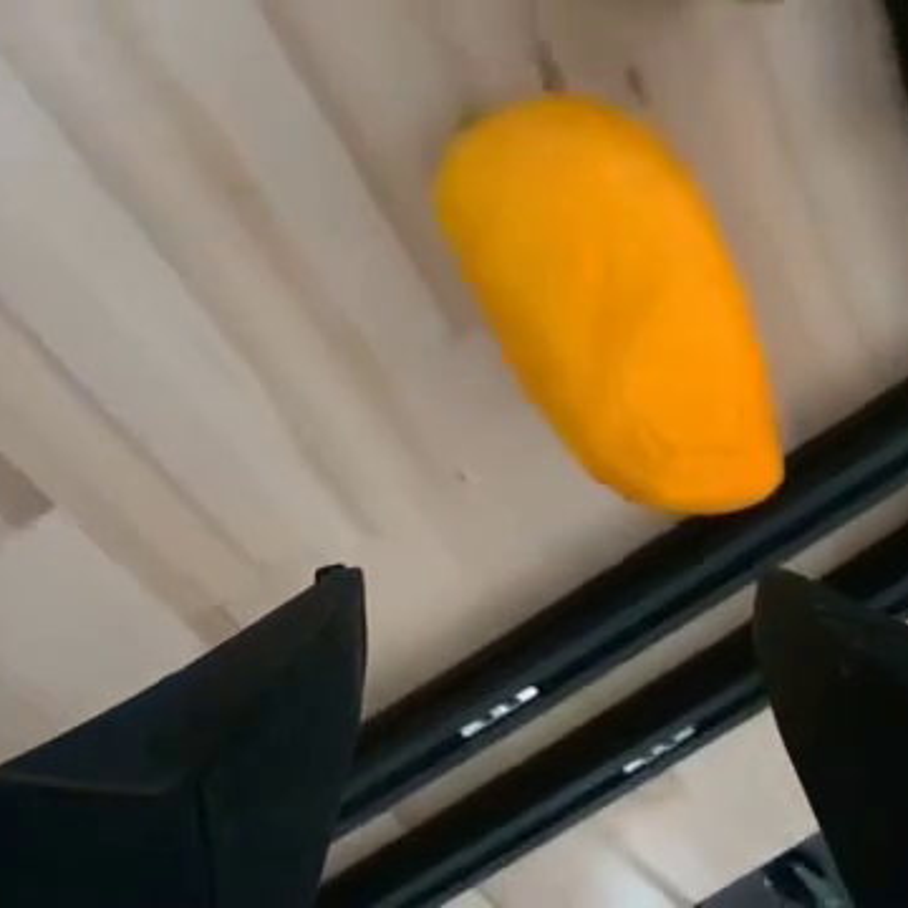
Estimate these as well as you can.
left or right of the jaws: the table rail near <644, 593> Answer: Right.
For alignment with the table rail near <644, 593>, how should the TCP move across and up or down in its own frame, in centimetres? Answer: You'd move 3.5 cm to the right and 7.3 cm down.
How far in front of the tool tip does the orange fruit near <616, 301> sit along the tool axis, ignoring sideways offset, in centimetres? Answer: 8.5 cm from the fingertips.
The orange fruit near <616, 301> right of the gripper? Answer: yes
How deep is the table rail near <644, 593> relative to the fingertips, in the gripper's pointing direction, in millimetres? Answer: 129 mm from the fingertips.
